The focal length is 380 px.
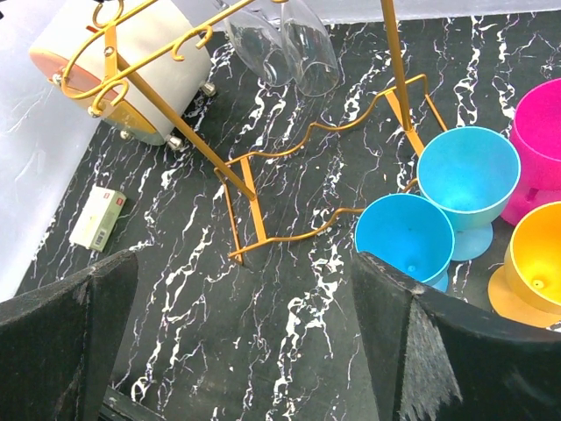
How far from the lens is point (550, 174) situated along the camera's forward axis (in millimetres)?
337

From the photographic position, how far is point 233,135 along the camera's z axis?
2.214ft

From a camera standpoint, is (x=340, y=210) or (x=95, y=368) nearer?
(x=95, y=368)

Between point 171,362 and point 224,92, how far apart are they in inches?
19.12

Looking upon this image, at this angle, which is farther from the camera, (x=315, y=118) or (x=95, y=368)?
(x=315, y=118)

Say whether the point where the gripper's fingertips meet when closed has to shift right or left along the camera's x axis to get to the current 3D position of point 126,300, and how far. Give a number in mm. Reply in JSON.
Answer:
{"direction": "left", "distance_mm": 40}

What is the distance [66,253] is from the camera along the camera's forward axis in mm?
713

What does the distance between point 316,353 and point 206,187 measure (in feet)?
1.080

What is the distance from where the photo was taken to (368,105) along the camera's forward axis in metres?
0.599

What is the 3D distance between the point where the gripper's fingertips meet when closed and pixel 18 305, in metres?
0.078

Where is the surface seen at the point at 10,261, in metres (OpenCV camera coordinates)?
(-0.545, 0.103, 0.733)

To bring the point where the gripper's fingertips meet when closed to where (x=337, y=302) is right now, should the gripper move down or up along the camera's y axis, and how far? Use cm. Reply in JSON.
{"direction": "down", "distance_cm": 10.0}

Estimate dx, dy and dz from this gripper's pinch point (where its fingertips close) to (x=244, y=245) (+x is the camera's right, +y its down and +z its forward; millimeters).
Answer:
(-40, 34, 432)

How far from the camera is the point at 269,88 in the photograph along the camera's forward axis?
0.688m

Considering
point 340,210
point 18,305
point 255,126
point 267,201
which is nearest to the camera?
point 18,305

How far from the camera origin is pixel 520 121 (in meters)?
0.361

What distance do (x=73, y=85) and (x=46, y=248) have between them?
350 mm

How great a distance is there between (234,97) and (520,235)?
53.4 cm

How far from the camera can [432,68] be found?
58.4cm

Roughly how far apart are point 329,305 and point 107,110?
0.455m

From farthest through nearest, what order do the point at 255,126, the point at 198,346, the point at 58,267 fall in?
1. the point at 58,267
2. the point at 255,126
3. the point at 198,346

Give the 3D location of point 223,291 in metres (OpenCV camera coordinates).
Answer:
(-0.085, 0.121, 0.562)

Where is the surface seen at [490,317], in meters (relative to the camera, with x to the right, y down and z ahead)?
(0.045, 0.023, 0.083)

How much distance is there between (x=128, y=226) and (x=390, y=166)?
1.519ft

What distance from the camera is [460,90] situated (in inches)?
21.78

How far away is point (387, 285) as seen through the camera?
4.29 inches
